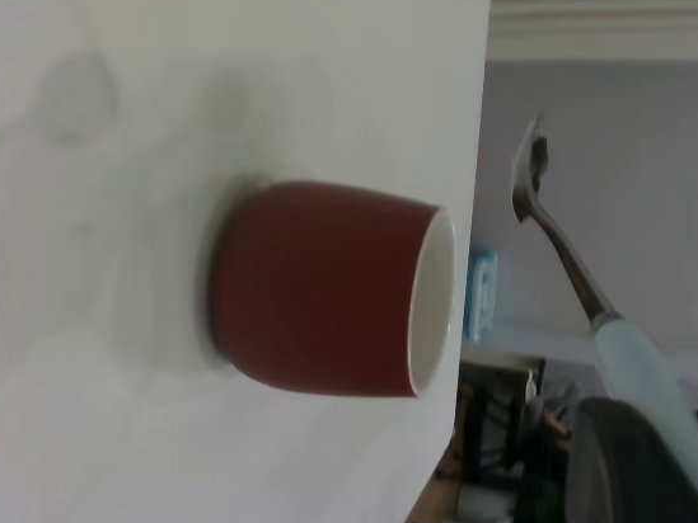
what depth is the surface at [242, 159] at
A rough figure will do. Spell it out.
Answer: Thirty-four centimetres
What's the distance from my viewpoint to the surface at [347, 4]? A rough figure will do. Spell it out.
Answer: Forty-three centimetres
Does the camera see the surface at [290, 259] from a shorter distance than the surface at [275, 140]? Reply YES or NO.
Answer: YES
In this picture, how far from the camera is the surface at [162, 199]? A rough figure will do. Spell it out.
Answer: Twenty-nine centimetres
